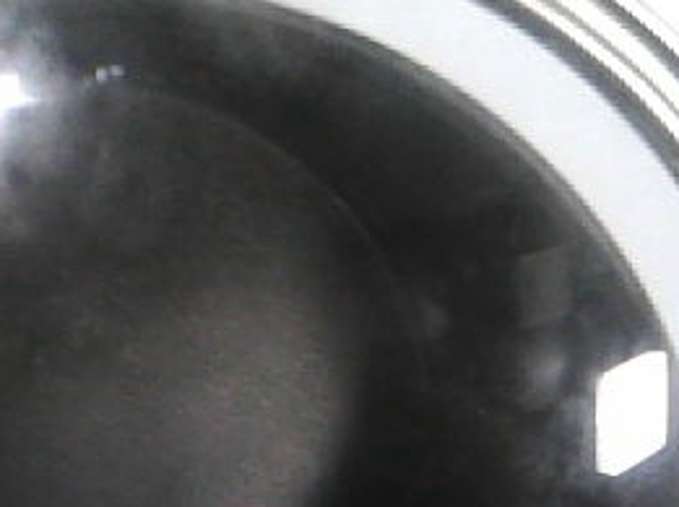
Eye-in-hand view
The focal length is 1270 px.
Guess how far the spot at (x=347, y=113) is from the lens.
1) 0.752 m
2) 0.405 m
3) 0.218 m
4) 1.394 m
3
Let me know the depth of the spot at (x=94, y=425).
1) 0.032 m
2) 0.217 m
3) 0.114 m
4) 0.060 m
2
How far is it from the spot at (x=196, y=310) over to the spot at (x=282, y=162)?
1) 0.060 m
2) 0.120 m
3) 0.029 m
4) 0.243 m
3
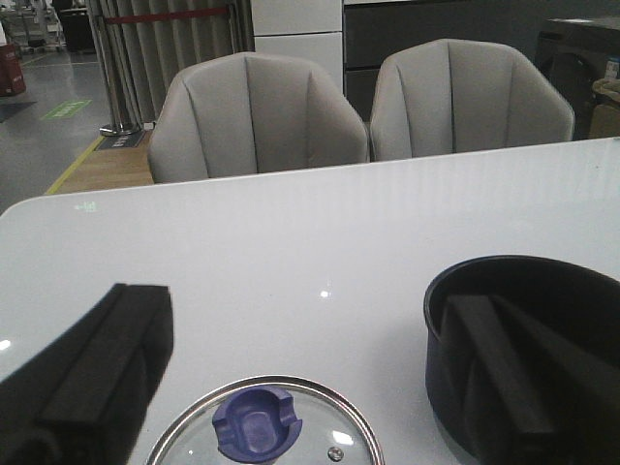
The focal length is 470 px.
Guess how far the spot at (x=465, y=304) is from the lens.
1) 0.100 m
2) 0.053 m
1
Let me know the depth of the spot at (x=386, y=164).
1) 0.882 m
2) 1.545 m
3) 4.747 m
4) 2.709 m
1
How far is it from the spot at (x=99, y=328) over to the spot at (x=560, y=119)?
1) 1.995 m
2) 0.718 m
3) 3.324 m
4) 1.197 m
4
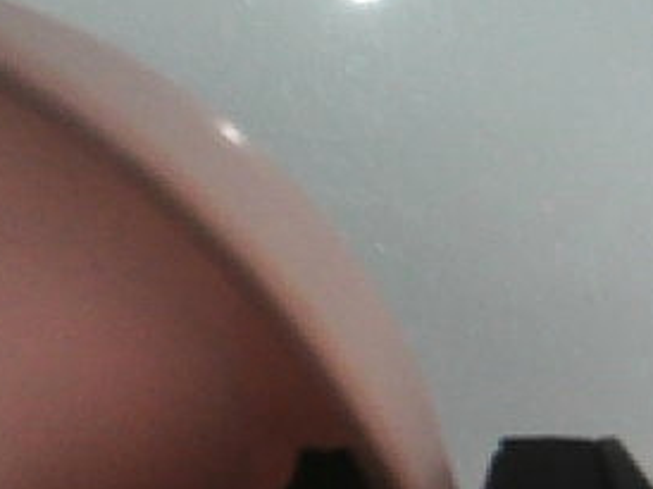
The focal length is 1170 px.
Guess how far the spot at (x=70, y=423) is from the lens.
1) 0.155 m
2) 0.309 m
1
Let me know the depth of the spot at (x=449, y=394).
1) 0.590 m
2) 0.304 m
2
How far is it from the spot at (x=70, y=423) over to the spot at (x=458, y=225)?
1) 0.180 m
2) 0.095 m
1
